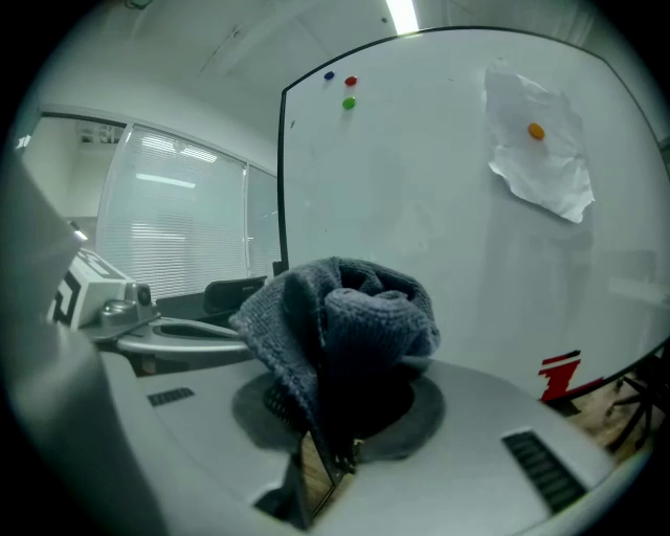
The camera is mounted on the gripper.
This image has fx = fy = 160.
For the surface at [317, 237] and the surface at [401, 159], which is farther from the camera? The surface at [317, 237] is the farther one.
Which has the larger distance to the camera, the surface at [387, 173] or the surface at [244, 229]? Probably the surface at [244, 229].
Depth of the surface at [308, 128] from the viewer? It's about 31 cm away.
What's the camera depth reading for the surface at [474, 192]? 17 cm, roughly.
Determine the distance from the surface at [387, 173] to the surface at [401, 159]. Somewhere around 3 cm.
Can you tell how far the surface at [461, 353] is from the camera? It's roughly 19 cm from the lens.
